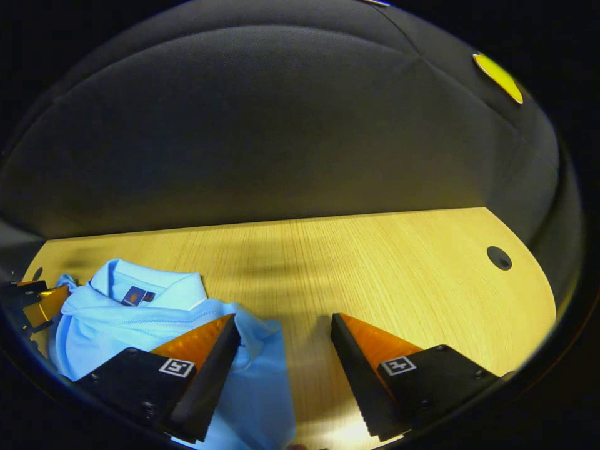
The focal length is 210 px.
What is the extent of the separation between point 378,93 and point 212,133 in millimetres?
170

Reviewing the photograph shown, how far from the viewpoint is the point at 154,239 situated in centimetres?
23.2

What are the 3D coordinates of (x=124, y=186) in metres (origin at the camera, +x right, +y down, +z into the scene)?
(-0.222, -0.059, 0.177)

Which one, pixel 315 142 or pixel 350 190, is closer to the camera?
pixel 315 142

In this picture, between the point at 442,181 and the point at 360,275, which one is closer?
the point at 360,275

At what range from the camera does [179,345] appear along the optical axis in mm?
80

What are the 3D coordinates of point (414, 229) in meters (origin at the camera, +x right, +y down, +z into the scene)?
(0.164, 0.005, 0.252)

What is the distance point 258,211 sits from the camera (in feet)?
0.829

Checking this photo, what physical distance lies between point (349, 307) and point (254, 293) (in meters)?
0.091

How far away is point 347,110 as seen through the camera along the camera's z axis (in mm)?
161

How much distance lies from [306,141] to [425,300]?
8.73 inches

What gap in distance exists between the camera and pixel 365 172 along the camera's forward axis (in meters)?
0.227

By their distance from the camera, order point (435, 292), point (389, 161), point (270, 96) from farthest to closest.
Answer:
1. point (389, 161)
2. point (435, 292)
3. point (270, 96)

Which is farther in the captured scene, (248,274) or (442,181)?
(442,181)

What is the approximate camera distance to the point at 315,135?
182 mm

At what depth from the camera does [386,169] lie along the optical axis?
225 mm

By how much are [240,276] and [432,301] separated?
20.6cm

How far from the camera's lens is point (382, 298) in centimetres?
17.3

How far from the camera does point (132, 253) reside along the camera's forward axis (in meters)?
0.207

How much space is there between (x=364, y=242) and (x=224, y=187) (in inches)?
7.16

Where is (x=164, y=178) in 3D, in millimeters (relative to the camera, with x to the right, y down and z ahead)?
(-156, -63, 187)

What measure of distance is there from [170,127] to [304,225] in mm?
208

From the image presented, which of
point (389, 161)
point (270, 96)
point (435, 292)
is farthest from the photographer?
point (389, 161)
